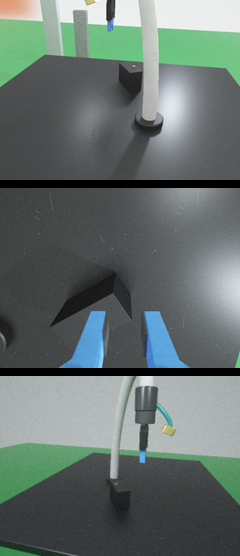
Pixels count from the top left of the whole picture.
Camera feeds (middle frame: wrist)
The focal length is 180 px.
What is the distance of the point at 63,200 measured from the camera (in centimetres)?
28.3

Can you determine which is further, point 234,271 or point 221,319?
point 221,319

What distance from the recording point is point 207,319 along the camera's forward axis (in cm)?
35.4

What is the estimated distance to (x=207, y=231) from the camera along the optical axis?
29.4 cm

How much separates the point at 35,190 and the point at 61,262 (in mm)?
120

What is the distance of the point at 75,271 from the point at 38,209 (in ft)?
0.38

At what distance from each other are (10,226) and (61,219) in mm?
89

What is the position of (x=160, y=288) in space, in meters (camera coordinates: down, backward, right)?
(0.020, -0.334, 0.074)

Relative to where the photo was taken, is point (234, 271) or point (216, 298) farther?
point (216, 298)

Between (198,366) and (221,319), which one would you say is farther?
(198,366)

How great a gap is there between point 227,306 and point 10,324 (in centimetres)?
43.4

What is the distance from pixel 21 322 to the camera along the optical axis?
0.37 meters

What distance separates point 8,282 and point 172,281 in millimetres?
306

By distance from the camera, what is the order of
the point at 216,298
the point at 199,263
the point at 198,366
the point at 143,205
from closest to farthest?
1. the point at 143,205
2. the point at 199,263
3. the point at 216,298
4. the point at 198,366

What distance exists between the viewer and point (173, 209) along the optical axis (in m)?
0.28

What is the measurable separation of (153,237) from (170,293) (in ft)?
0.36

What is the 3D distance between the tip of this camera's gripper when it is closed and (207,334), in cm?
32.0

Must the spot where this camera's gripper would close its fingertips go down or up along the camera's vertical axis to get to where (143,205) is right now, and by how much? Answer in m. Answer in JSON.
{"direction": "up", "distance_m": 0.142}

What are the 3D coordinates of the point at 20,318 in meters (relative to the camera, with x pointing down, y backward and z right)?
(0.082, -0.368, -0.204)

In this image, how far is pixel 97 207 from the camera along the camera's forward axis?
0.29 metres

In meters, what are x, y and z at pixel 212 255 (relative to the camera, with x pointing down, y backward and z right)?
(-0.038, -0.308, 0.158)

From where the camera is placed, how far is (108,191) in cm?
27.6

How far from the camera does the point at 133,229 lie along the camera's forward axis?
0.971 feet

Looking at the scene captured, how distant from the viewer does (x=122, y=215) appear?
0.29 meters

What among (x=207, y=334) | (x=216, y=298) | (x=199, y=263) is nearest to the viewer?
(x=199, y=263)

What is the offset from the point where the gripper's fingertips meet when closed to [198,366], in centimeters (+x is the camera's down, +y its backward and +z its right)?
(16.8, -28.6, 17.1)
